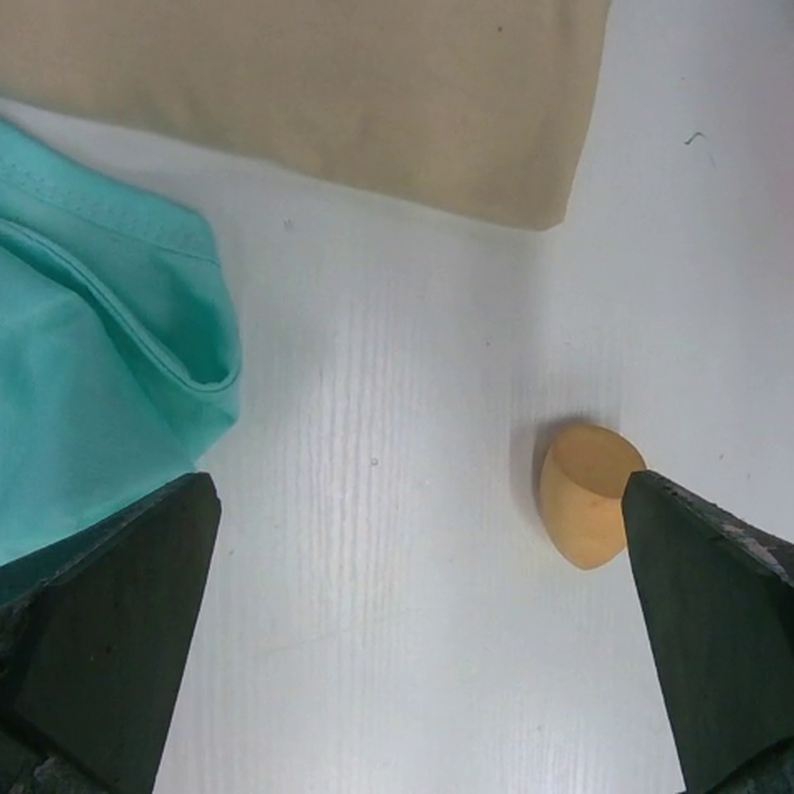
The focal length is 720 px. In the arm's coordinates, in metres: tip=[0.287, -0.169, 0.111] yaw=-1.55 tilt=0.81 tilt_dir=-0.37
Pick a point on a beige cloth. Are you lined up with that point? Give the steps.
Beige cloth: at (414, 98)
Going straight down, the gripper lands at: (309, 412)
Gap right in the image ≈ 0.031 m
Gap up in the image ≈ 0.099 m
Image right, in the arm's axes = (cos(yaw), sin(yaw)) = (cos(-1.55), sin(-1.55)) = (0.021, -1.000)
Image up, in the arm's axes = (-sin(yaw), cos(yaw)) = (1.000, 0.021)
Move = gap right × image right + gap up × image up = 0.031 × (0.021, -1.000) + 0.099 × (1.000, 0.021) = (0.100, -0.029) m
Target = tip + move = (0.287, -0.169) + (0.100, -0.029) = (0.387, -0.198) m
Distance to move = √(0.100² + (-0.029)²) = 0.104 m
Lined up (within 0.02 m)? 0.104 ≥ 0.02, so no
